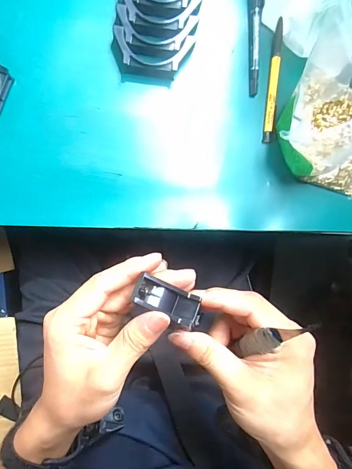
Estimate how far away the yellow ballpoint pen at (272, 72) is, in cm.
38.2
